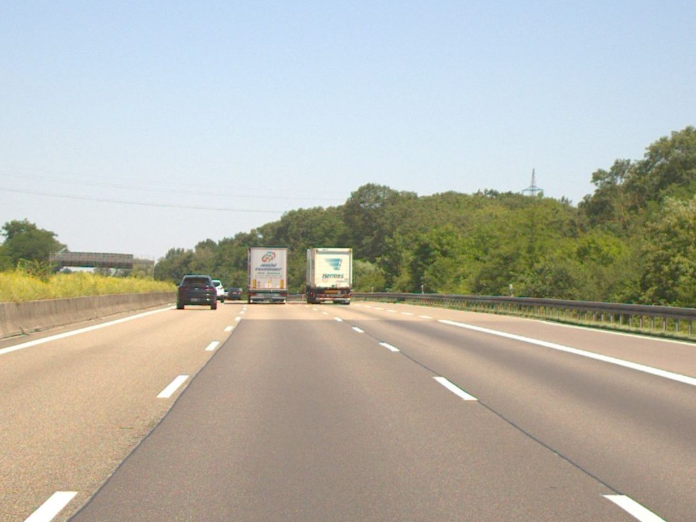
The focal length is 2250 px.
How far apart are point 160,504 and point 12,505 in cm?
101

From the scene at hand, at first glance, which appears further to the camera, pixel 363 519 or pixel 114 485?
pixel 114 485

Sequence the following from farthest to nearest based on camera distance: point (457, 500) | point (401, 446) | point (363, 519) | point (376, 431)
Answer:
point (376, 431), point (401, 446), point (457, 500), point (363, 519)

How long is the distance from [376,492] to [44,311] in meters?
45.0

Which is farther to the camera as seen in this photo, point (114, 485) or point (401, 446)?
point (401, 446)

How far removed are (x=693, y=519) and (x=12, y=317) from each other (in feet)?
131

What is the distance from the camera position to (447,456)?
18.8 metres

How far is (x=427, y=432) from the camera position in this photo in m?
21.2

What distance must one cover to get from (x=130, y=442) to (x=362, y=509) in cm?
558

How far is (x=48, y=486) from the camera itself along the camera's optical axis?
15.7 m

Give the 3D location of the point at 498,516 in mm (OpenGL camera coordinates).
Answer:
(955, -1609, -14248)

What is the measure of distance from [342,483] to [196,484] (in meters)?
1.06

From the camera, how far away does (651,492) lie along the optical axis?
15.8 meters

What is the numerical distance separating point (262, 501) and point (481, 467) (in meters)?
3.32

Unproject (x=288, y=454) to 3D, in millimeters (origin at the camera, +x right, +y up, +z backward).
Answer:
(-495, -1615, -18812)

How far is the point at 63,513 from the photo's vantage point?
14008mm

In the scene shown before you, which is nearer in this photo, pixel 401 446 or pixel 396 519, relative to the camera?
pixel 396 519

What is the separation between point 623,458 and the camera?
18.7 meters

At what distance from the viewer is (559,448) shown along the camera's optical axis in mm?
19722

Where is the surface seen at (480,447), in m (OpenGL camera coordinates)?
(1.16, -1.63, -19.78)

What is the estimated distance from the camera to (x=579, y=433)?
71.2 ft

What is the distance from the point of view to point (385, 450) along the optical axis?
19.3 metres

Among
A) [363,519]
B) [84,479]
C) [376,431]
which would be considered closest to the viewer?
[363,519]
